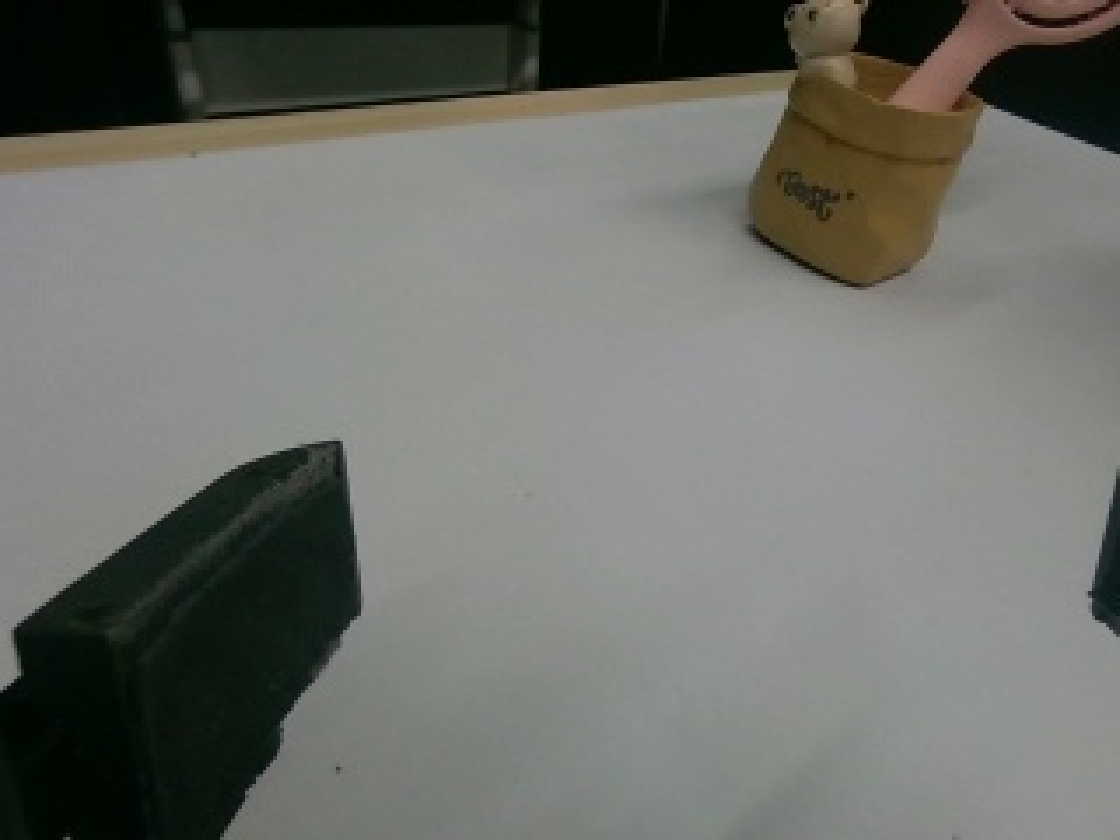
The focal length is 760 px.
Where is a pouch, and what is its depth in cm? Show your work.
Position in the image: (862, 159)
Edges: (779, 134), (941, 201)
Span in pixels = sqrt((941 - 779)**2 + (201 - 134)**2) = 175 px
Actual span ~ 7.4 cm
Distance = focal length * actual span / span in pixels = 760 * 7.4 / 175 = 32.1 cm
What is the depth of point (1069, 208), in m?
0.476
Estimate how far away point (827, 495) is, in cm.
22.5
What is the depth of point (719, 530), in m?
0.207
